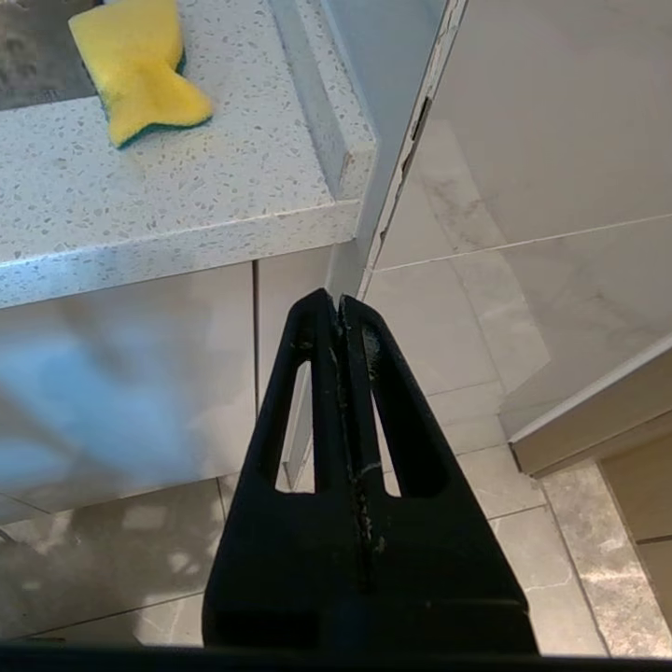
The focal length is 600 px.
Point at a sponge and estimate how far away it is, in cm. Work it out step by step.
Location: (141, 66)
Edge pixels: (94, 84), (183, 53)
Size in the image = √((183 - 94)² + (84 - 53)²) = 94 px
Physical size ≈ 5.5 cm
Distance = focal length × physical size / size in the image = 600 × 5.5 / 94 = 35.1 cm
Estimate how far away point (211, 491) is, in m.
1.04
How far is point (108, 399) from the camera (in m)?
0.56
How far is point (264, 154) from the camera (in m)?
0.33
